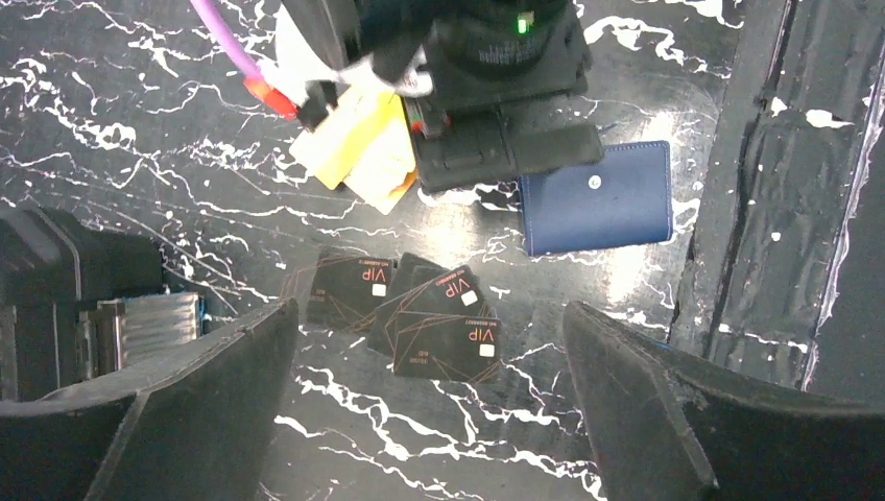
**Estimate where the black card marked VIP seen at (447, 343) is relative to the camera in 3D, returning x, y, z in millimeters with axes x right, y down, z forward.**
(11, 73, 371)

